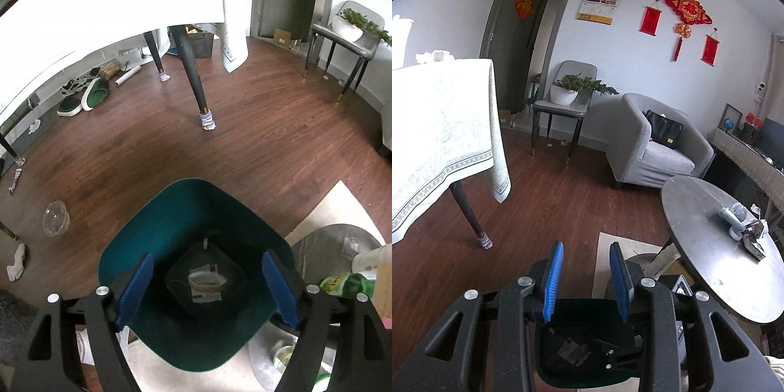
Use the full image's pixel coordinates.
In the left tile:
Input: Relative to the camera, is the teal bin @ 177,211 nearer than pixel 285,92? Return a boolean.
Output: true
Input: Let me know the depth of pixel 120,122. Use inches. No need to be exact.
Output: 31 inches
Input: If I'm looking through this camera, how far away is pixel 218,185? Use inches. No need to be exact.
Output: 23 inches
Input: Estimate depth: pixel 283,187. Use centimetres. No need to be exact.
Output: 56 centimetres
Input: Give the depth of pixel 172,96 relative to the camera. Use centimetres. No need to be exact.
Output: 84 centimetres
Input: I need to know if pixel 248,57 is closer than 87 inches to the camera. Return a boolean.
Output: true
